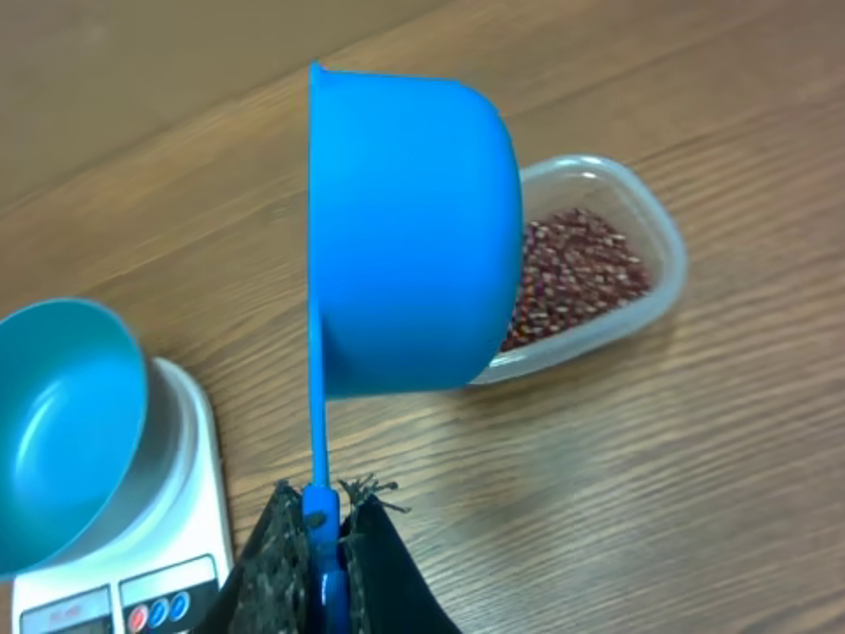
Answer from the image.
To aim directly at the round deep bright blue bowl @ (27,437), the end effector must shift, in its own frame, down.
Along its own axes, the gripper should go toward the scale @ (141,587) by 12.7 cm left and 23.4 cm down.
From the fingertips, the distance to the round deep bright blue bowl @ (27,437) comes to 38.6 cm.
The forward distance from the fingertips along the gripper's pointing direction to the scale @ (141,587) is 18.1 cm.
